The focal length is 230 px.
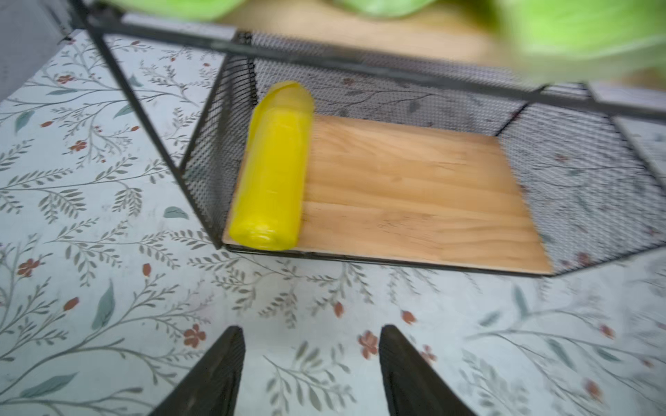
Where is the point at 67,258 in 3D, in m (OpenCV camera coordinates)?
(-0.189, 0.037, 0.176)

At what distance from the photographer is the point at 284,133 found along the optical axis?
18.4 centimetres

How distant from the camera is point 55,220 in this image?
0.189m

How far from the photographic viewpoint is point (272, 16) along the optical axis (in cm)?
6.3

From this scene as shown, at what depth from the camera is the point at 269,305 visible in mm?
175

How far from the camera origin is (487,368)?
0.169 metres

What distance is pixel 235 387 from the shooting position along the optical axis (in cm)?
8.4

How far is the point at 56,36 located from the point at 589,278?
68.7 centimetres

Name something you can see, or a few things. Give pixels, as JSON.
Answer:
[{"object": "side mesh", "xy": [213, 161]}]

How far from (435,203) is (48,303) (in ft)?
1.004

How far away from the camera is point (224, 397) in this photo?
7.8 centimetres

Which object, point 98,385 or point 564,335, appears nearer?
point 98,385

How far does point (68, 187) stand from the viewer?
0.203 m

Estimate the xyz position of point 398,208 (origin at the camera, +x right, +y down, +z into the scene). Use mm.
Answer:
(72, 2, 206)

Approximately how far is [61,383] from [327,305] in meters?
0.171

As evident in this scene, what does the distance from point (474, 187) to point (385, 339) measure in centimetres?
19.8

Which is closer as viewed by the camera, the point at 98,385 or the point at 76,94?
the point at 98,385
